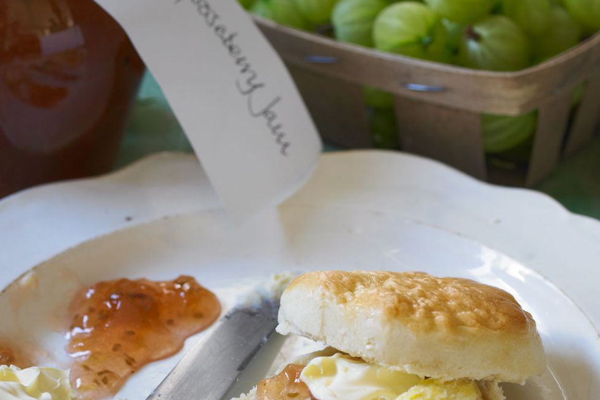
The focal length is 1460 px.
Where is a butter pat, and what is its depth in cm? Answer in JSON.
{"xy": [389, 397], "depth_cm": 35.2}
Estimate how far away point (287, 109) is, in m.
0.46
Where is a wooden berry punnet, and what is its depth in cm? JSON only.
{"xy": [436, 83], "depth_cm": 45.5}
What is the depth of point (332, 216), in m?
0.45
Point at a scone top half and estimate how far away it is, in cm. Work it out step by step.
Pixel: (416, 323)
Endpoints: (282, 297), (543, 348)
Apparent size = sqrt((543 - 282)**2 + (348 - 297)**2) = 266 px
True size ~ 6.5 cm
Distance = focal length * true size / apparent size = 1460 * 6.5 / 266 = 35.7 cm
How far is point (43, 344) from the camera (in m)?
0.41
